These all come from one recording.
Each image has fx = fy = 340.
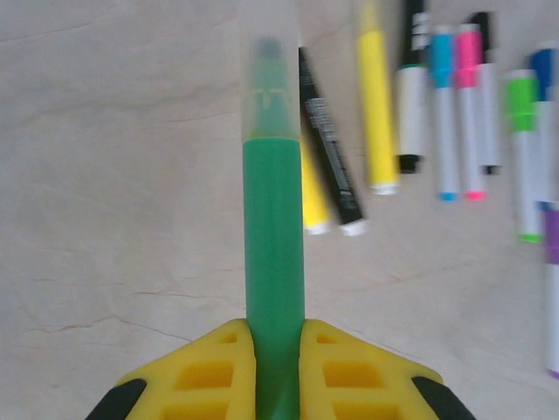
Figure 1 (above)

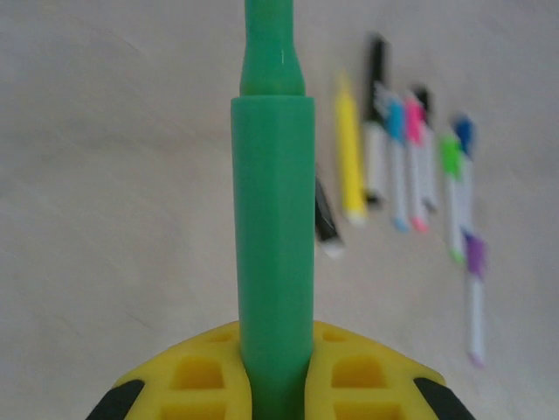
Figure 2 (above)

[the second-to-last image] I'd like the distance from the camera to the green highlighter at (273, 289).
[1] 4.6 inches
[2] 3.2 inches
[2] 3.2 inches

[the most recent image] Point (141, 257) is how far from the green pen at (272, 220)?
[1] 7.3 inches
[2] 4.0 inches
[1] 7.3 inches

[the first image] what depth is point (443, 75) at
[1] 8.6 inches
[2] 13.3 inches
[1] 8.6 inches

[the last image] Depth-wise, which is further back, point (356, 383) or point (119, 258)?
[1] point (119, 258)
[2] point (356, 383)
[1] point (119, 258)

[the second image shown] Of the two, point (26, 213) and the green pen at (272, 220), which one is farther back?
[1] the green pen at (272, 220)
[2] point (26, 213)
[2] point (26, 213)

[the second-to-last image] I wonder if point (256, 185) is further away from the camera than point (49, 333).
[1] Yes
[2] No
[2] No

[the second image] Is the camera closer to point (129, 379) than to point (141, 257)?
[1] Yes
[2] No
[1] Yes

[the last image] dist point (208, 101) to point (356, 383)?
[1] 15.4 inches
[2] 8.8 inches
[2] 8.8 inches

